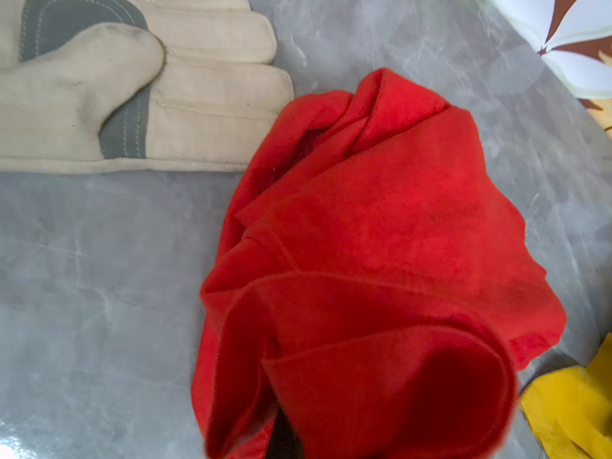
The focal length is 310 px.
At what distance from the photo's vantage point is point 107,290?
0.571 ft

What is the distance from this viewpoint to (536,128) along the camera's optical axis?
13.80 inches

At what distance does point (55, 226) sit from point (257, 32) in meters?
0.18

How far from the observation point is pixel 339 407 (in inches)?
2.81

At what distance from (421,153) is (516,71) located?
10.43 inches

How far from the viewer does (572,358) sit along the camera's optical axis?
11.96 inches

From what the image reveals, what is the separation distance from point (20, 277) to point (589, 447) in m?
0.44

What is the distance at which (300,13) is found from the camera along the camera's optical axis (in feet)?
0.84

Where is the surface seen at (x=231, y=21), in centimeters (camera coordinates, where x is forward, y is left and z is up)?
(21.5, 5.3, 14.0)

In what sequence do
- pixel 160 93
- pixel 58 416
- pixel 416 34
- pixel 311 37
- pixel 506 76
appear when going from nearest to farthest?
pixel 58 416, pixel 160 93, pixel 311 37, pixel 416 34, pixel 506 76

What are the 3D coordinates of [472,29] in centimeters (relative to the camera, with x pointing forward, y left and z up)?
(34.2, -18.9, 21.3)

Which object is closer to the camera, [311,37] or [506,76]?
[311,37]

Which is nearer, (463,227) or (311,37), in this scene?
(463,227)

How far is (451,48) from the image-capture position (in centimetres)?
32.2

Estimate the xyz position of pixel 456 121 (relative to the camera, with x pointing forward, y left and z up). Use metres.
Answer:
(0.224, -0.111, 0.074)

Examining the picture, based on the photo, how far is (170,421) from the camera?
175 millimetres

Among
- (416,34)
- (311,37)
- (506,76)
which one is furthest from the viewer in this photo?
(506,76)

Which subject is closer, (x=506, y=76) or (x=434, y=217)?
(x=434, y=217)

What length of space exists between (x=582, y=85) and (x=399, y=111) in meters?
0.39

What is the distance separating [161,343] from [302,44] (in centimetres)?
23.3

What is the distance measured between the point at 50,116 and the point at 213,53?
0.10 meters

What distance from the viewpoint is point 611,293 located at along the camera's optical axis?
13.57 inches

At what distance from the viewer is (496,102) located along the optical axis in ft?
1.09
